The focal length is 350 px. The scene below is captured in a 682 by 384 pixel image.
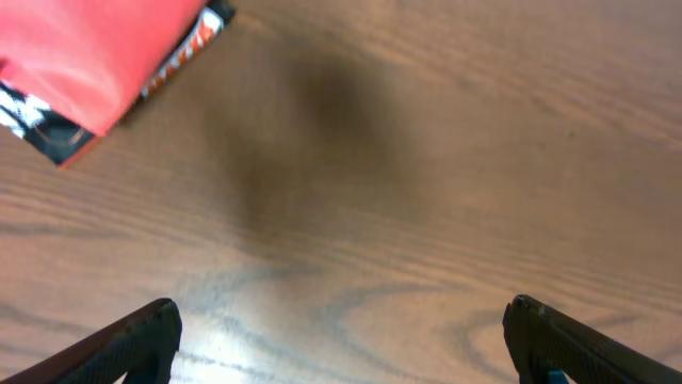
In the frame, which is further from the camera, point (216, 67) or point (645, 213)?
point (645, 213)

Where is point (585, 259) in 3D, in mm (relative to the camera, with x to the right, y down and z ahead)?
(225, 62, 318)

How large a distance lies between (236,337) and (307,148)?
0.501ft

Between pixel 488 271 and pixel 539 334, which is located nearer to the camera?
pixel 539 334

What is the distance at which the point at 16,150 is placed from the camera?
0.790 feet

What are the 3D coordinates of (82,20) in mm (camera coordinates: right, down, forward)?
(-154, -101, 202)

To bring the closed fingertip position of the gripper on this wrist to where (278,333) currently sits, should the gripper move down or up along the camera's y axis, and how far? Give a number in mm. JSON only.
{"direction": "down", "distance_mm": 71}

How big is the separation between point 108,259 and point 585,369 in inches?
10.88

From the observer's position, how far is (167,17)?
9.03 inches

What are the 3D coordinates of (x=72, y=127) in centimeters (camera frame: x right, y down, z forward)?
(-19.2, -4.6, 24.3)

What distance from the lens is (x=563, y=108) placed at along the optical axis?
340mm

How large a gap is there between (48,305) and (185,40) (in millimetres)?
209

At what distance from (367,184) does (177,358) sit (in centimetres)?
19.0

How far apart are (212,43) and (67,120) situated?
119 mm

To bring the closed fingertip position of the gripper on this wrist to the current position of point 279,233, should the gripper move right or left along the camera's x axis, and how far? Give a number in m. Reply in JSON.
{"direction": "left", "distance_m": 0.048}

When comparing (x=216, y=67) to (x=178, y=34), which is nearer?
(x=178, y=34)

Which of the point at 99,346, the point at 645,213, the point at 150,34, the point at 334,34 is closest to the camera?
the point at 99,346

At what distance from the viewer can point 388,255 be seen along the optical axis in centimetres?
28.2

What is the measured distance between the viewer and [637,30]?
1.232 feet

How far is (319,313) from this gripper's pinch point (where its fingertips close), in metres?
0.180

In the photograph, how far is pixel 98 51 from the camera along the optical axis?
0.209 meters

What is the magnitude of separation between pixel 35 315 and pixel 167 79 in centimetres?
18.8

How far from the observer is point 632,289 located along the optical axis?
0.324m

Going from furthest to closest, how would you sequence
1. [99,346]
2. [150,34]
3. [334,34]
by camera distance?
[334,34] > [150,34] > [99,346]

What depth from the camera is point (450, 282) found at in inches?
11.38

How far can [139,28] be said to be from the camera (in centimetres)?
21.7

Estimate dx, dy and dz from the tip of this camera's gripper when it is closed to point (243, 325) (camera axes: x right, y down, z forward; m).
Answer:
(-0.072, 0.064, 0.157)
